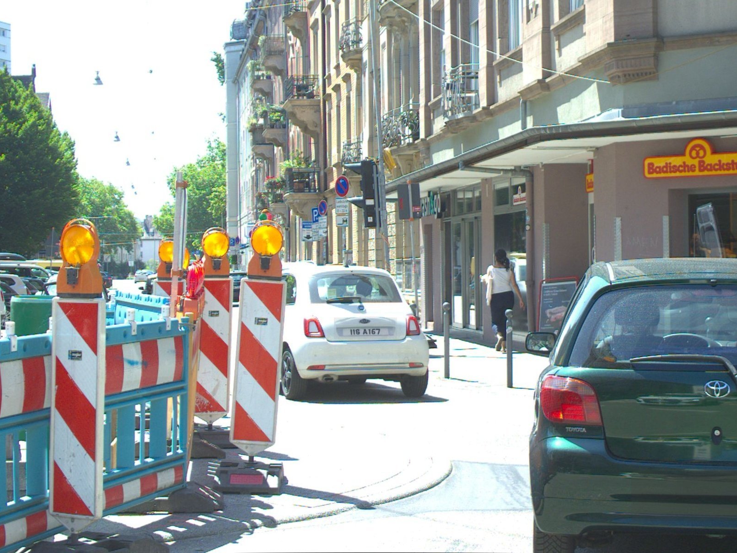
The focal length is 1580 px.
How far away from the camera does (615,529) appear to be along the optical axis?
6.74m

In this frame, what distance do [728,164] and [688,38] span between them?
180 centimetres

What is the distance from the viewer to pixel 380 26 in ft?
170

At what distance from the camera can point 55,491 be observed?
25.0 feet

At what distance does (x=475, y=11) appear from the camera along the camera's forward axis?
35443 mm

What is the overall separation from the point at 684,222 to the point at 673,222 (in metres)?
0.17

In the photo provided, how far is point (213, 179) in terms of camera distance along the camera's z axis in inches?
443

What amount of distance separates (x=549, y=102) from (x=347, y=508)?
61.3ft

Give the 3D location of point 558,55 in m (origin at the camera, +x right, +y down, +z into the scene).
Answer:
(3.13, -3.61, 26.01)

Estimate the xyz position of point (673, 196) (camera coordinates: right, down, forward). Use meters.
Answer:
(3.99, -1.05, 20.69)

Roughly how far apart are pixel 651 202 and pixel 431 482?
11375 mm

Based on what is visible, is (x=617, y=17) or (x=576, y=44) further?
(x=576, y=44)

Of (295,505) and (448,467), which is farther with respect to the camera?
(448,467)

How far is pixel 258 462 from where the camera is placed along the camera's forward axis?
1109 centimetres

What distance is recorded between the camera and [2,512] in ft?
25.6

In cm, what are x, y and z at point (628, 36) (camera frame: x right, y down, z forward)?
(359, -330, 2182)

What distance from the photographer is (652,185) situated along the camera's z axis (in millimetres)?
20889

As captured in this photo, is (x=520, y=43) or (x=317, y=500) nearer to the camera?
(x=317, y=500)

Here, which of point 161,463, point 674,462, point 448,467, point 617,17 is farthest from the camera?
point 617,17

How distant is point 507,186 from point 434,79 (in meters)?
10.8

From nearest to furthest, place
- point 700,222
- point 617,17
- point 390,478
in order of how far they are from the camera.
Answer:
point 390,478 < point 700,222 < point 617,17

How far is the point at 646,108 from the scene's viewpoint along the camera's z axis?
2133cm

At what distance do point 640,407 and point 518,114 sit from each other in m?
22.6
